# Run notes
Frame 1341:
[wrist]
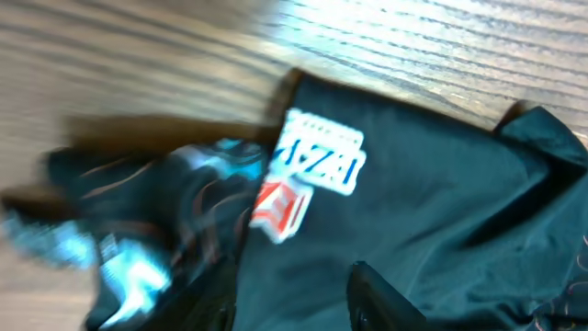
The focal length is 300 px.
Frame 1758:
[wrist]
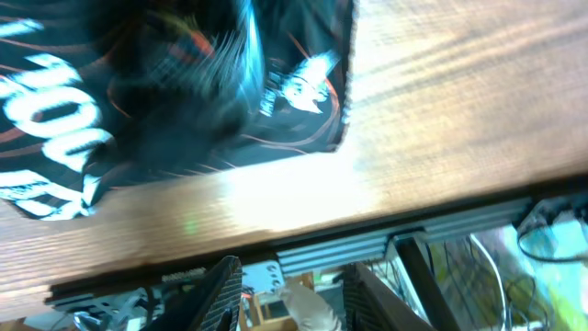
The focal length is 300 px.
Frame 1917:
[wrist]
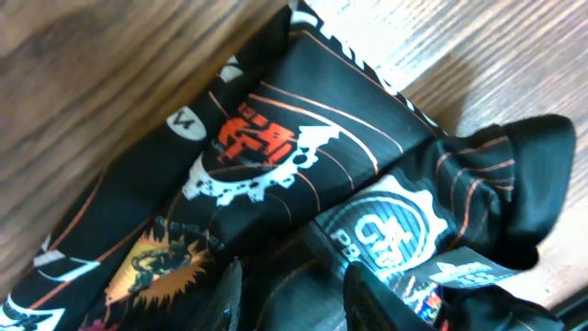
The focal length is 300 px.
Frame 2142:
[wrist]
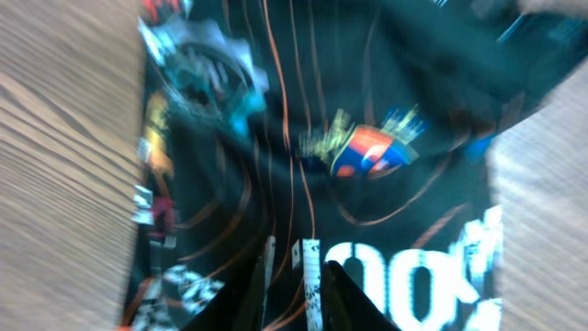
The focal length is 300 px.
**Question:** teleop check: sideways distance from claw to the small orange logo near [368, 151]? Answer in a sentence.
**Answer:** To be in line with the small orange logo near [368, 151], the fingertips should slide 4.6cm to the right.

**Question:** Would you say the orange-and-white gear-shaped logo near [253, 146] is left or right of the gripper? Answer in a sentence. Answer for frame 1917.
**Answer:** In the photo, the orange-and-white gear-shaped logo near [253, 146] is found to the left of the gripper.

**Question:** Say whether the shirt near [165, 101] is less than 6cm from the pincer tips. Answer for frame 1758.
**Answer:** no

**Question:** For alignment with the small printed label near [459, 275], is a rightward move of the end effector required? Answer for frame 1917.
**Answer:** yes

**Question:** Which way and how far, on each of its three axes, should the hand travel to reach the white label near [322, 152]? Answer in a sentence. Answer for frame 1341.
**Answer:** The three-part move needed to put the fingertips on the white label near [322, 152] is 1.2cm to the right, 2.3cm up and 4.4cm forward.

